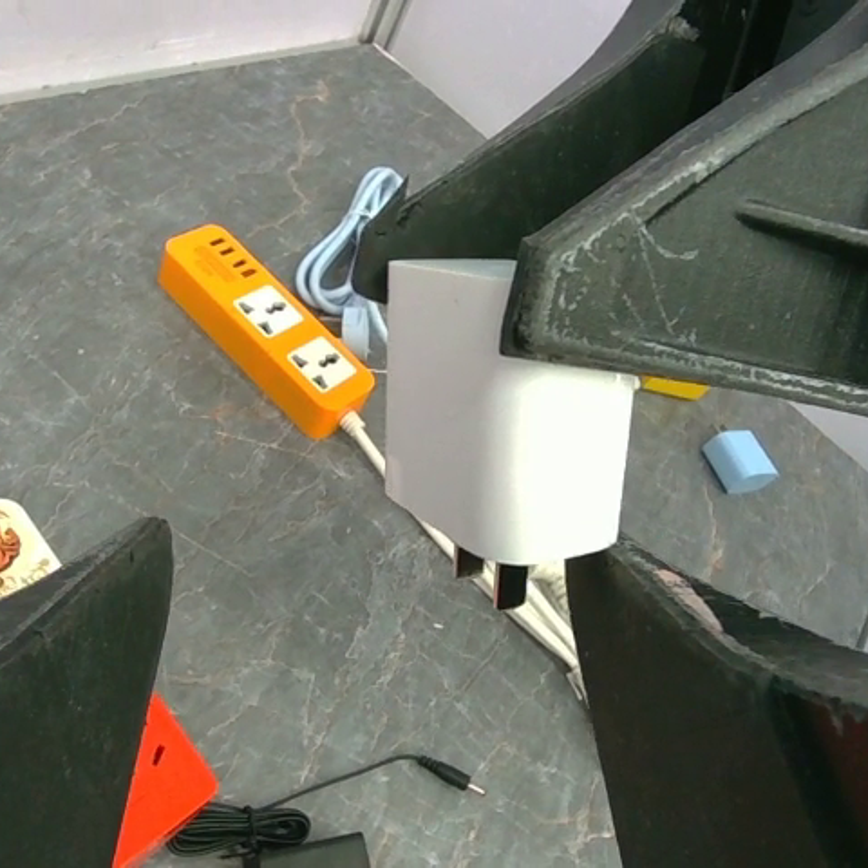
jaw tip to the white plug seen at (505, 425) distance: 5.0 cm
